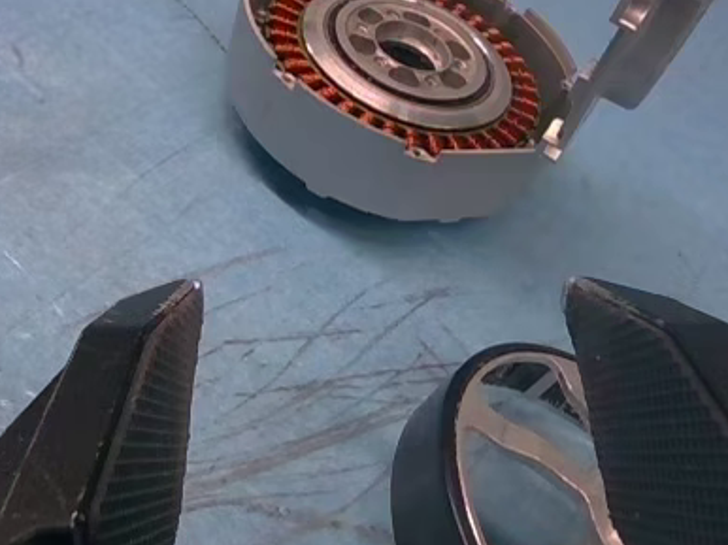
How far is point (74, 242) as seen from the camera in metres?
0.162

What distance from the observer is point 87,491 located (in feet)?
0.210

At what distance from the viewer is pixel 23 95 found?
181mm

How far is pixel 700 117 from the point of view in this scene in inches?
11.69

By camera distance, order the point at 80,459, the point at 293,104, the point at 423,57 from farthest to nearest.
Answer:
the point at 423,57, the point at 293,104, the point at 80,459

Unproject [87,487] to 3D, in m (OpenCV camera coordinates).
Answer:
(-0.024, 0.019, 0.064)

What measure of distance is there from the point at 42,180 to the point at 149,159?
2.7cm

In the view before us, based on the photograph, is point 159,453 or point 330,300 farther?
point 330,300

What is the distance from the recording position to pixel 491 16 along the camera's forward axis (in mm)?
226

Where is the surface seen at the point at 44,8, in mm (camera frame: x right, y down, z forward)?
(-92, -76, 203)

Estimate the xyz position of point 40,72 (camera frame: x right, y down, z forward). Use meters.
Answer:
(-0.086, -0.053, 0.187)

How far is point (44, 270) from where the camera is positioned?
0.508 feet

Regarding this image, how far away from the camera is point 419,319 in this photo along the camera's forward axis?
0.185 metres

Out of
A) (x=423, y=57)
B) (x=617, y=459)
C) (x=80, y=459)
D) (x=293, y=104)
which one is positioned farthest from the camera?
(x=423, y=57)

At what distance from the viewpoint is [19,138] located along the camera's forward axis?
0.566ft

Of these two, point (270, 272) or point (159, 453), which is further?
point (270, 272)

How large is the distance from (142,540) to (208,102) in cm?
15.0

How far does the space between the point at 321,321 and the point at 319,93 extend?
0.181 ft

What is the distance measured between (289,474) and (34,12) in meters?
0.148

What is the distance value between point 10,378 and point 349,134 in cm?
8.9

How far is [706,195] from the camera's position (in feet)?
0.872

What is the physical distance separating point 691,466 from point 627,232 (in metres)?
0.170

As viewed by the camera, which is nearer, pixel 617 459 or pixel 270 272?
pixel 617 459
